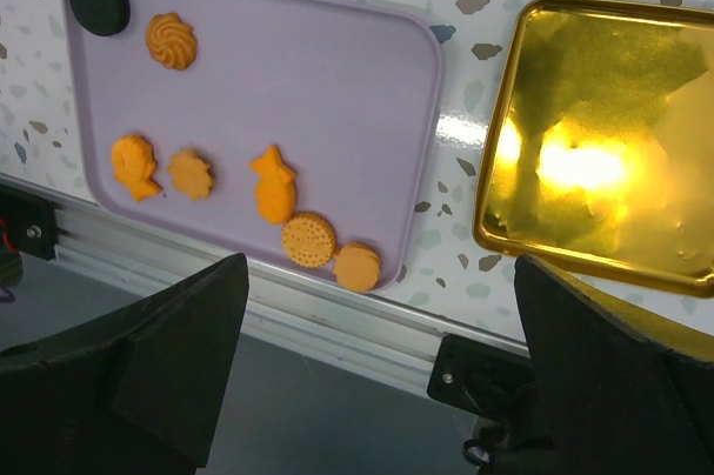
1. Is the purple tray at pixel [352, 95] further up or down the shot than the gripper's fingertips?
Up.
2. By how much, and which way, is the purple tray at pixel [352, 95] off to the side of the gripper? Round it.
2 centimetres left.
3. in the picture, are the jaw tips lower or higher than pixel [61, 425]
Higher.
